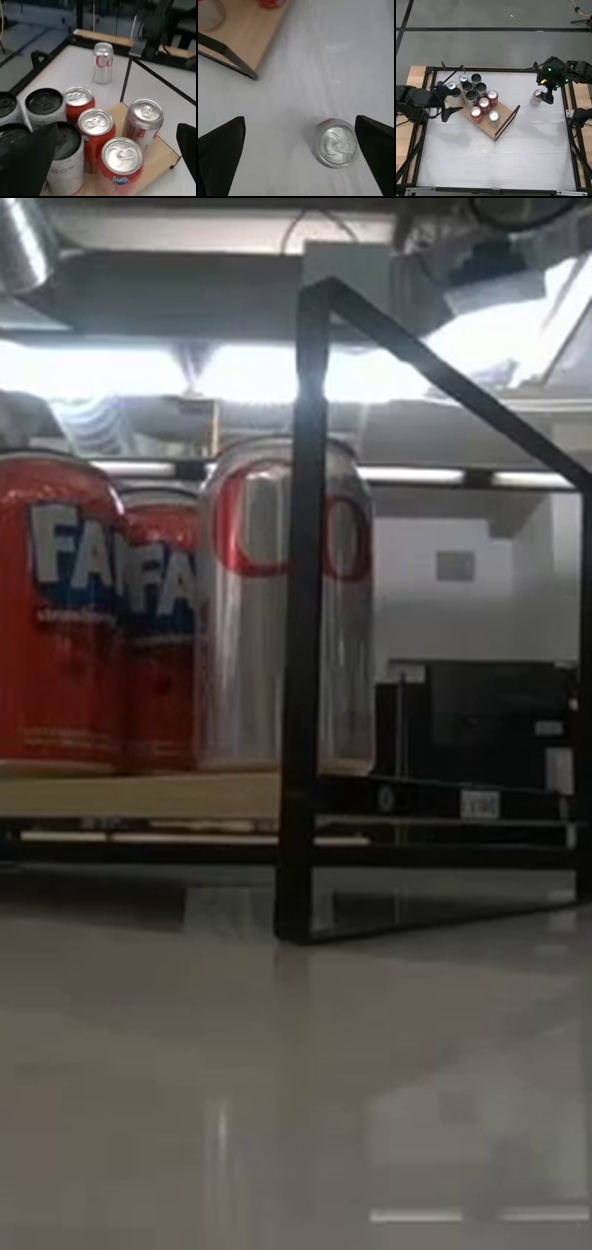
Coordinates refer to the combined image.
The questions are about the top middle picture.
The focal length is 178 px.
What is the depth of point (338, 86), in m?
0.348
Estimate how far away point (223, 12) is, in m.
0.312
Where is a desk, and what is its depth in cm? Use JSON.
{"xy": [289, 71], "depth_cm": 35.5}
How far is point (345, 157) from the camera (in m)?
0.218
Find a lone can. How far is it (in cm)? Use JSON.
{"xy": [337, 143], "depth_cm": 22.1}
